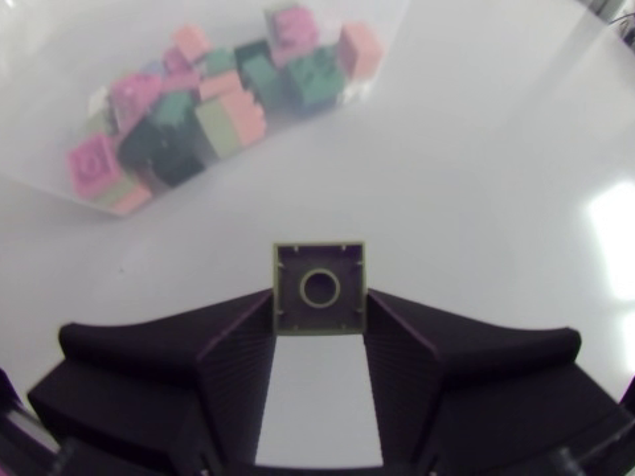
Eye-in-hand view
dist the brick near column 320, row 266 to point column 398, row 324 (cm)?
4.2 centimeters.

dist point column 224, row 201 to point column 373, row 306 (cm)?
15.1 centimeters.

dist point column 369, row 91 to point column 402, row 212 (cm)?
10.5 centimeters.

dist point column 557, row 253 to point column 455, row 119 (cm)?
14.5 centimeters.

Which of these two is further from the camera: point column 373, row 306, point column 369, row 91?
Point column 369, row 91.

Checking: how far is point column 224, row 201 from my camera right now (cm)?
20.6 centimeters.

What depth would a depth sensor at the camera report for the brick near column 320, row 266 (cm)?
10.3 centimeters.

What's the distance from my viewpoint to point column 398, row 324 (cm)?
6.7 centimeters.

